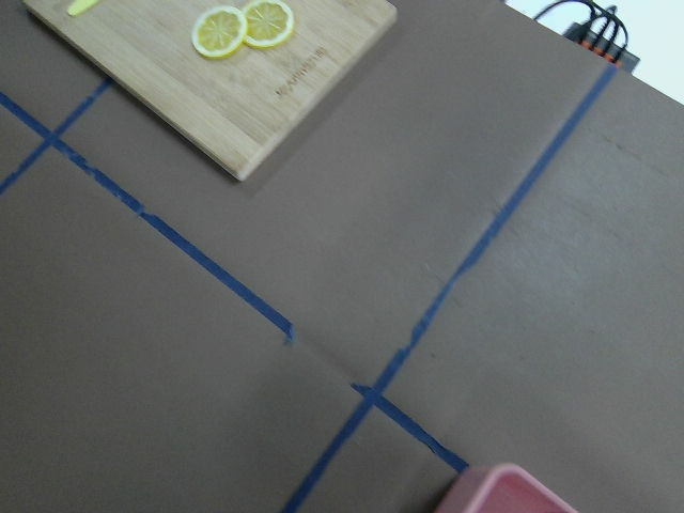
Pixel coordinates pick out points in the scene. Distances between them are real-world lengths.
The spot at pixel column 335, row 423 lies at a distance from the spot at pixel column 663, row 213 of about 34.8cm.
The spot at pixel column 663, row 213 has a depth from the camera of 44.7cm.
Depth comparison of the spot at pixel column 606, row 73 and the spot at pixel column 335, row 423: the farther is the spot at pixel column 606, row 73.
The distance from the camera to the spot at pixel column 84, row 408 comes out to 41.5cm.
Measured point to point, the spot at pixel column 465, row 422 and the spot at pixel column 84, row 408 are 31.7cm apart.
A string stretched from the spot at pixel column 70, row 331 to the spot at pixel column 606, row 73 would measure 56.4cm.
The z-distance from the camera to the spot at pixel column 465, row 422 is 40.1cm.
